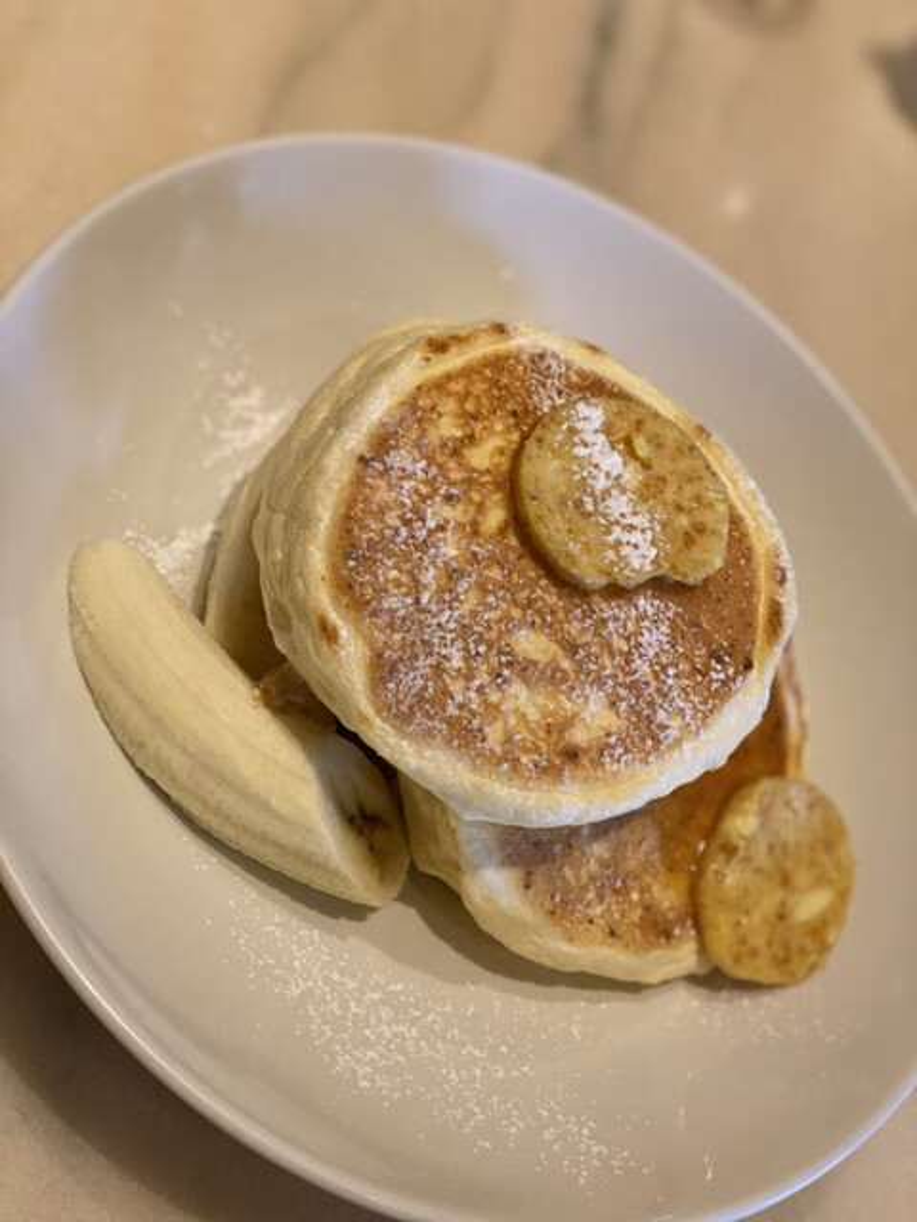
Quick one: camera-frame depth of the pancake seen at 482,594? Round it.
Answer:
0.33 meters
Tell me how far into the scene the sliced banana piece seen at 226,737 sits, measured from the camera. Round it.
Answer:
0.33 meters
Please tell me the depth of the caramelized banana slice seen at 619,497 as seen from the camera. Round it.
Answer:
0.34 meters
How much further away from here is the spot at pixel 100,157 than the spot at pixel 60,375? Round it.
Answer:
0.05 meters
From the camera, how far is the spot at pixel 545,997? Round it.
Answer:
0.36 meters
